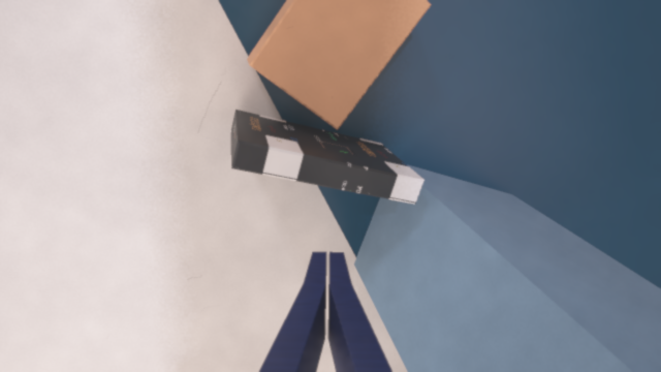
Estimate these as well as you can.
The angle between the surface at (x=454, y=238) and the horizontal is 90°.
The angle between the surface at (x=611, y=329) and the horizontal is 90°.
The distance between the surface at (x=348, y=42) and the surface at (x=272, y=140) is 53 mm.
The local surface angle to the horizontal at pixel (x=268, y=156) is 0°.
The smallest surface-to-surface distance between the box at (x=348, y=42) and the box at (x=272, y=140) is 7 mm.
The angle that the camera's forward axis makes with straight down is 25°.
